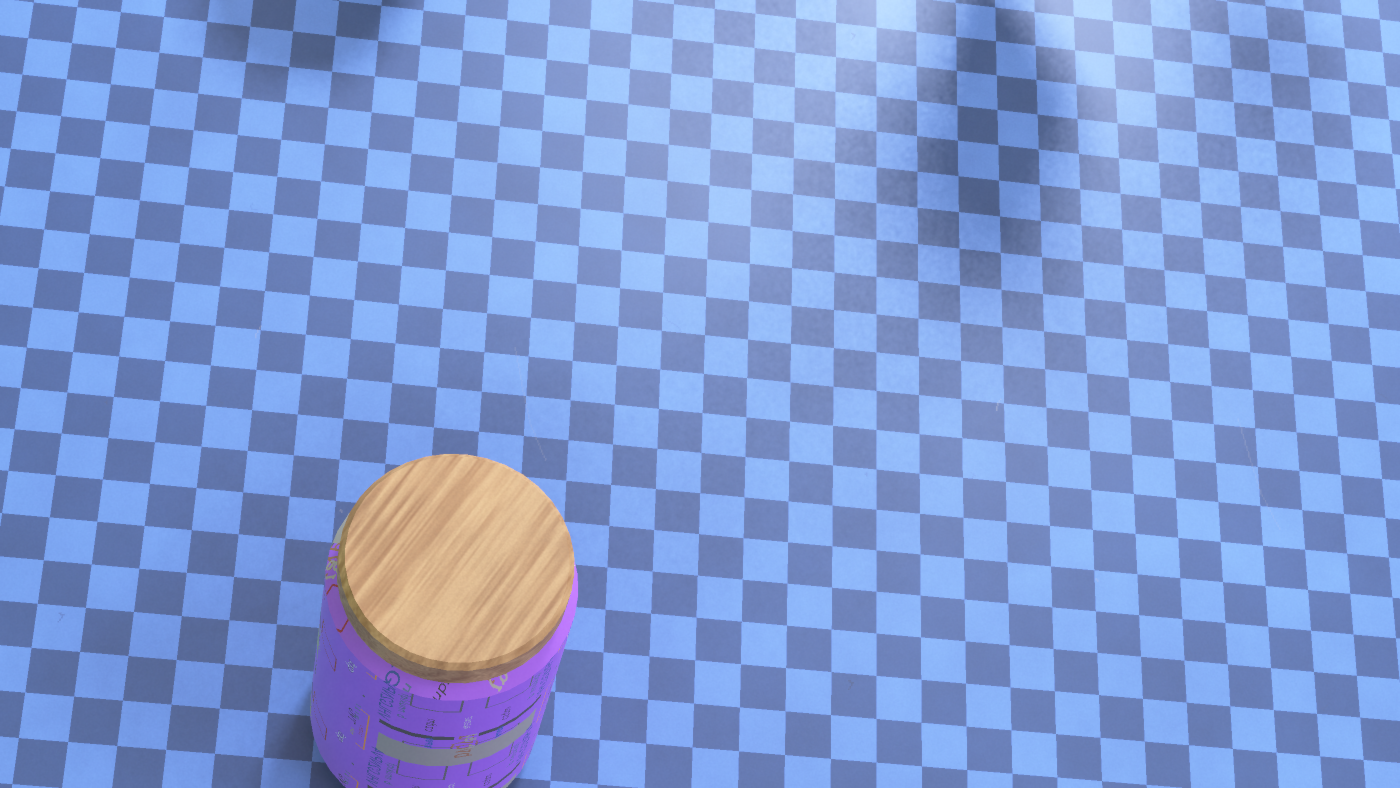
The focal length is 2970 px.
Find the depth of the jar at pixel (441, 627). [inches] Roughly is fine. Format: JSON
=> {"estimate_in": 38}
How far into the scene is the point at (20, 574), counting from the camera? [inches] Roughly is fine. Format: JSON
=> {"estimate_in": 43}
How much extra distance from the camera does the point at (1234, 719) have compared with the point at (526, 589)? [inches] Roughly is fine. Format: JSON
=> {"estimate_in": 7}
